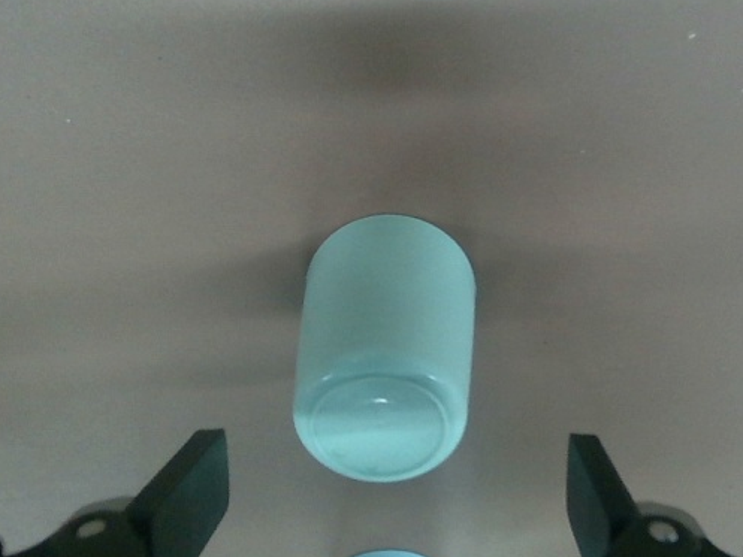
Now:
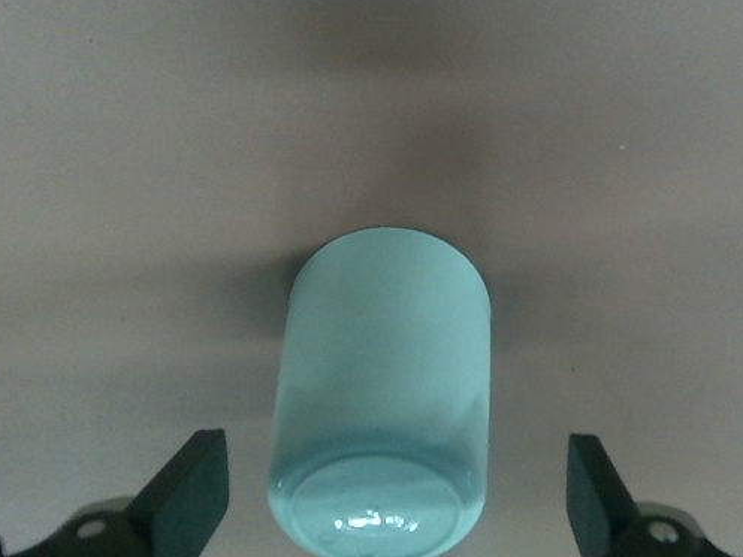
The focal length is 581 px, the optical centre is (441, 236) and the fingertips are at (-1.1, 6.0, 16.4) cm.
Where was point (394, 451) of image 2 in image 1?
[394, 374]
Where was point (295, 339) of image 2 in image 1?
[312, 304]
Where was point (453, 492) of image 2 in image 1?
[441, 407]
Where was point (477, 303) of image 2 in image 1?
[463, 276]
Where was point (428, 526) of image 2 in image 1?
[419, 441]
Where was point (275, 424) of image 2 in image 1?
[297, 370]
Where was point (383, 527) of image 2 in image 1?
[384, 443]
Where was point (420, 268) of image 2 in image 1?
[416, 246]
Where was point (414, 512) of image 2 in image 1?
[409, 429]
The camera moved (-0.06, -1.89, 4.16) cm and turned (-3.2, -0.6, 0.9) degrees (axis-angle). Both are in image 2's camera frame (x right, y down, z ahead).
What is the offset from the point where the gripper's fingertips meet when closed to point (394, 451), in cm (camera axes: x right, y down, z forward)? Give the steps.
Match in image 1: (394, 374)
Lens distortion: small
Without the rotation = (394, 374) rotated by (3.2, 0.6, -0.9) degrees = (403, 341)
Parallax in y = 341 − 451 = -110 px
Pixels from centre = 341 − 236 = 105 px
Depth = (focal length × move down − pixels from centre × move ahead) / parallax = (581 × (-1.89) − 105 × 4.16) / (-110) = (-1098.09 − 436.8) / (-110) = -1534.89 / (-110) = 14.0 cm
Right of the camera = (x − centre x) × depth / focal length = (394 − 441) × 14.0 / 581 = -1.1 cm
Down from the camera = (y − centre y) × depth / focal length = (451 − 236) × 14.0 / 581 = 5.2 cm
From the fingertips = (right, down, depth) − fingertips = (-1.1, 5.2, 14.0) − (-1.1, 6.0, 16.4) = (0.0, -0.8, -2.4) cm
If I closed now, would that point be between the fingertips? maybe
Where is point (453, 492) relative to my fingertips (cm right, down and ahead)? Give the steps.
Match in image 1: (441, 407)
Lens distortion: small
Without the rotation = (441, 407) rotated by (3.2, 0.6, -0.9) degrees = (449, 372)
Parallax in y = 372 − 492 = -120 px
Pixels from centre = 372 − 236 = 136 px
Depth = (focal length × move down − pixels from centre × move ahead) / parallax = (581 × (-1.89) − 136 × 4.16) / (-120) = (-1098.09 − 565.76) / (-120) = -1663.85 / (-120) = 13.9 cm
Right of the camera = (x − centre x) × depth / focal length = (453 − 441) × 13.9 / 581 = 0.3 cm
Down from the camera = (y − centre y) × depth / focal length = (492 − 236) × 13.9 / 581 = 6.1 cm
From the fingertips = (right, down, depth) − fingertips = (0.3, 6.1, 13.9) − (-1.1, 6.0, 16.4) = (1.4, 0.1, -2.5) cm
If I closed now, would that point be between the fingertips? yes
